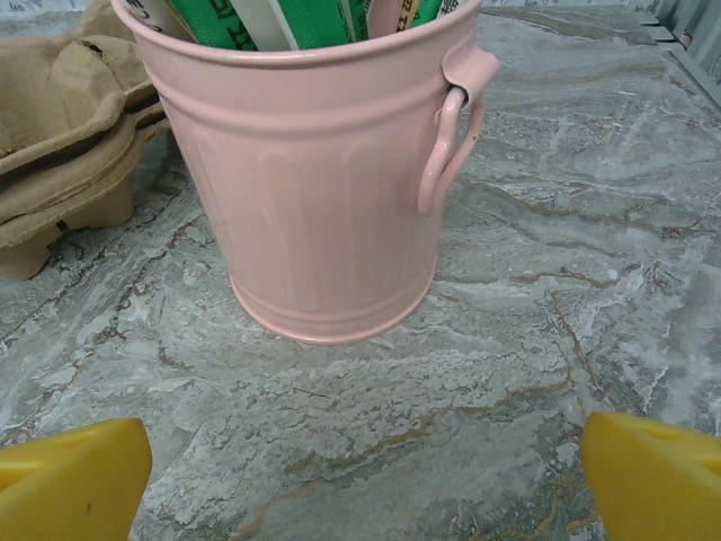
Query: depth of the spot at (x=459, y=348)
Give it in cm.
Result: roughly 17.1 centimeters
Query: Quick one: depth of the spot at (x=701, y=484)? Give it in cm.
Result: roughly 6.3 centimeters
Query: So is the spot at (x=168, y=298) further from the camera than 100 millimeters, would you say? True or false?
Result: true
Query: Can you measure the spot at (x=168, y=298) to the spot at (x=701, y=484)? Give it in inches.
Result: roughly 7.2 inches
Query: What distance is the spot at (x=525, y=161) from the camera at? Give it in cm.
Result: roughly 24.0 centimeters
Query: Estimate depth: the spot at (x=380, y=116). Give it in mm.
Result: roughly 97 millimeters
